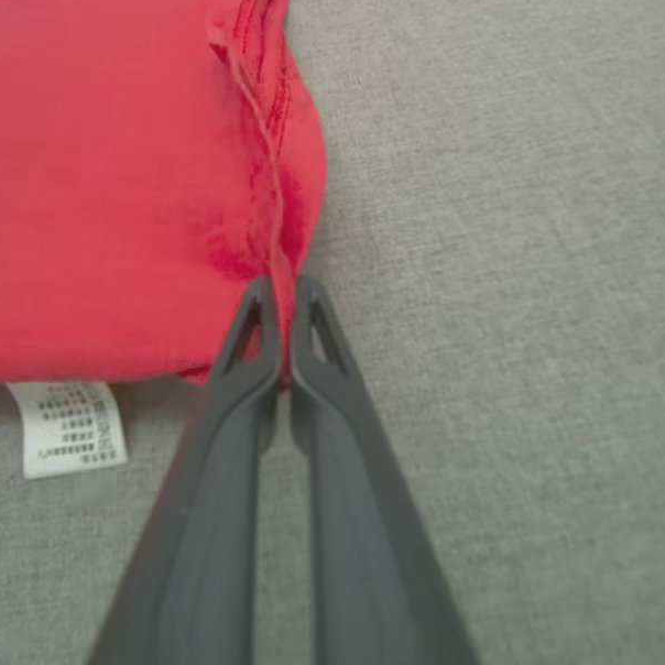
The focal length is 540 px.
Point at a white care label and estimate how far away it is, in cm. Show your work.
Position in the image: (75, 440)
Endpoints: (24, 431), (119, 414)
Apparent size = √((119 - 24)² + (431 - 414)²) = 97 px
Real size ≈ 2.4 cm
Depth = focal length · real size / apparent size = 540 · 2.4 / 97 = 13.4 cm
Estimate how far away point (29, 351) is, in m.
0.137
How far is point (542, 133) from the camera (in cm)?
16.5
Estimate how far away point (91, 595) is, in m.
0.106
